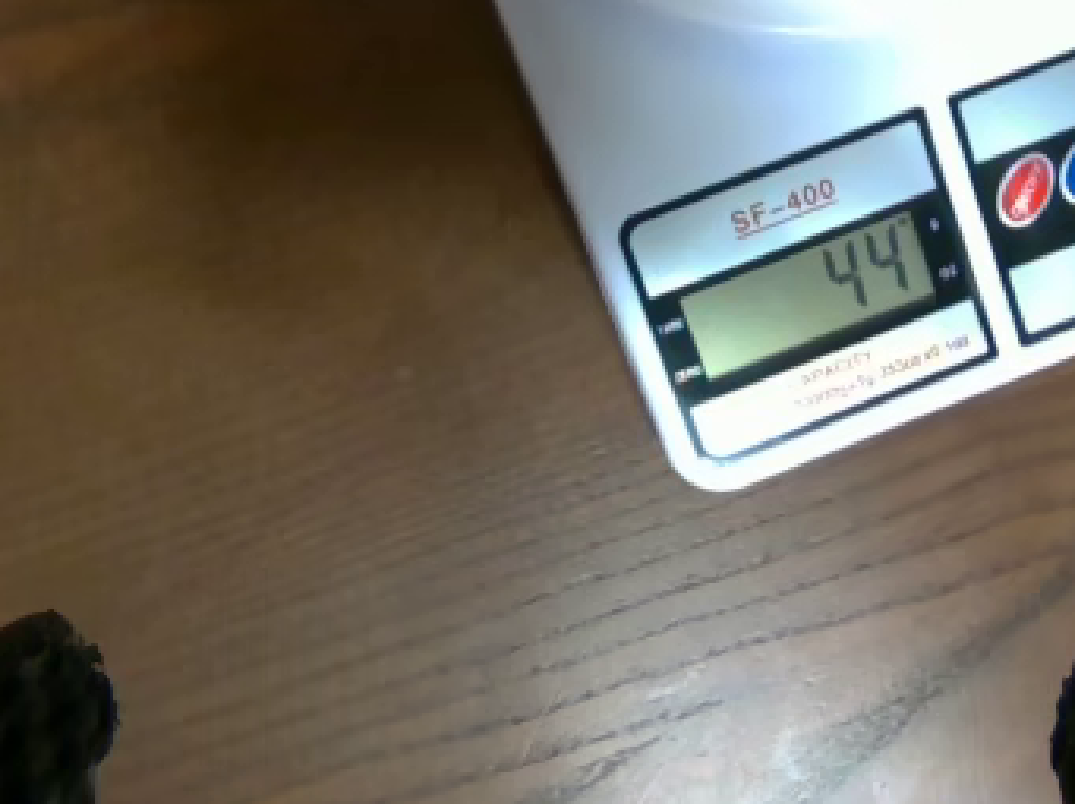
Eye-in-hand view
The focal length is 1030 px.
physical length of the display at (x=843, y=282) = 5 cm
object width the display at (x=843, y=282) = 2 cm
the display at (x=843, y=282) distance from the scale at (x=925, y=140) = 3 cm
